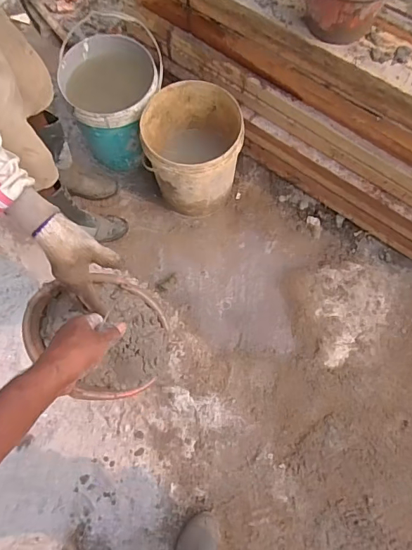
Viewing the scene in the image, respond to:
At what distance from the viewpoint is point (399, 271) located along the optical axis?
1.480 meters

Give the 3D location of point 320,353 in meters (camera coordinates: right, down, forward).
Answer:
(0.375, 0.256, 1.411)

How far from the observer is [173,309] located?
59.14 inches

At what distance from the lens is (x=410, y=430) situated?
132.3 centimetres

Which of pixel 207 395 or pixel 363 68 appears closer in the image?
pixel 363 68

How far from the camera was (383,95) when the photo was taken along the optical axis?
1.155 meters

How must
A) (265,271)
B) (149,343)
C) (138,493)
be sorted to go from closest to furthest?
(149,343) < (138,493) < (265,271)

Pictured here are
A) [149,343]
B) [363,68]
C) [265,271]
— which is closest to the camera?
[149,343]

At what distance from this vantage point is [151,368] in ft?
2.640

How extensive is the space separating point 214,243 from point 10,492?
1.015 meters

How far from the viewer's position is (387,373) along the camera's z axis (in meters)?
1.379

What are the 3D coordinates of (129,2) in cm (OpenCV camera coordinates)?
(-27.8, -99.4, 157.7)

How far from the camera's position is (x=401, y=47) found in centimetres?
116.1

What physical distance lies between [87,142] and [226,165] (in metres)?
0.645

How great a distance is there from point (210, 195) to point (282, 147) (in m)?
0.308

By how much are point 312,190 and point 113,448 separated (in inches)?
44.18

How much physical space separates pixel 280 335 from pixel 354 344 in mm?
240

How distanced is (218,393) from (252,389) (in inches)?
4.34

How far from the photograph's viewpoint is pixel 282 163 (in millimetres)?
1607

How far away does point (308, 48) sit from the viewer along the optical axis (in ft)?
3.958

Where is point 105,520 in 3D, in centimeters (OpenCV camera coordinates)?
(-29.8, 72.4, 127.8)

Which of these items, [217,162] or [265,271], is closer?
[217,162]

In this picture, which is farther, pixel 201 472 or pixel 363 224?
pixel 363 224
